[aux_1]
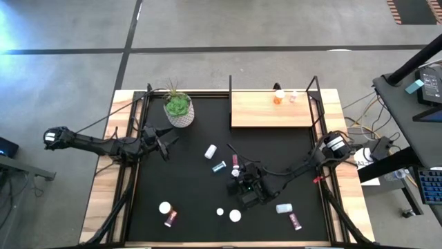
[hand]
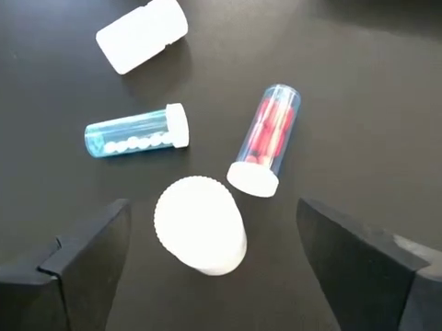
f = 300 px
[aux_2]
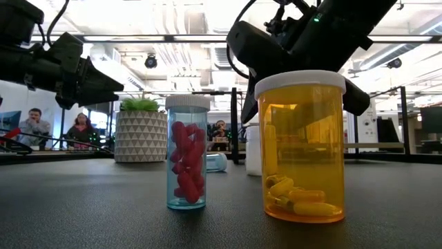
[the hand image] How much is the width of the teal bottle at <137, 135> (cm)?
2.3 centimetres.
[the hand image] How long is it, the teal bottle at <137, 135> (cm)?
6.6 centimetres.
